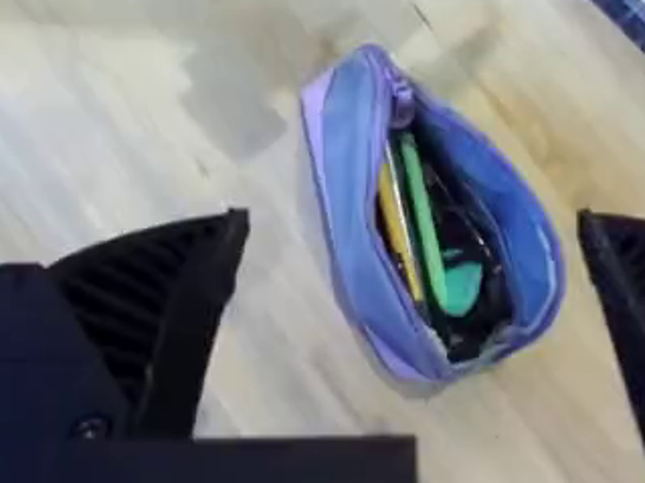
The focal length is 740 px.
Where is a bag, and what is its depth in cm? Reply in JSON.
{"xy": [369, 110], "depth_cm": 42.2}
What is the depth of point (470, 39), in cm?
58.4
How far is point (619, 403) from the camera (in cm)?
51.2
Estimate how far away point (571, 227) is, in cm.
55.1
